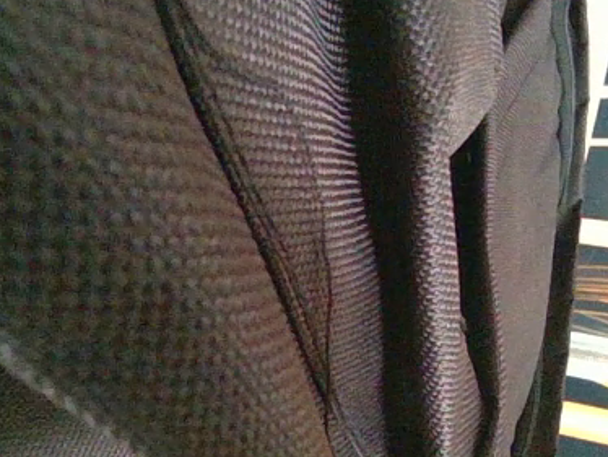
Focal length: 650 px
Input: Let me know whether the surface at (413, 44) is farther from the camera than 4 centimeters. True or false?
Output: True
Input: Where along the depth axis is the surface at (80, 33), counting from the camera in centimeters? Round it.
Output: About 5 centimeters.
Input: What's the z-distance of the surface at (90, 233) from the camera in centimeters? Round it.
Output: 4 centimeters, roughly.
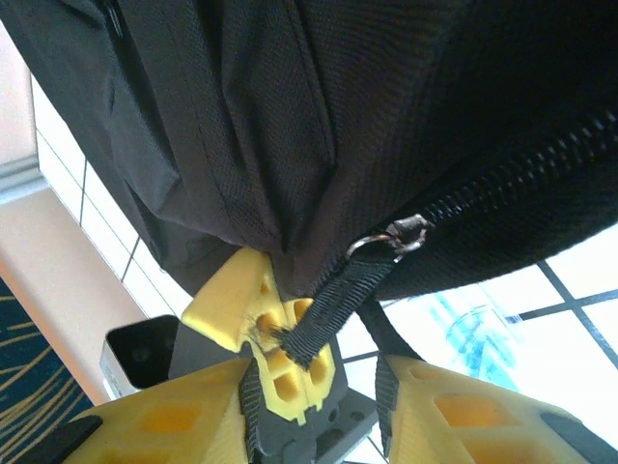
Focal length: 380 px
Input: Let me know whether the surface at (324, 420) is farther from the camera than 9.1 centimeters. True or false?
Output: True
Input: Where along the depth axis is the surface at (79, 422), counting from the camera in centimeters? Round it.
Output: About 6 centimeters.
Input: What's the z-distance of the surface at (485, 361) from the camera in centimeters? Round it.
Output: 19 centimeters, roughly.
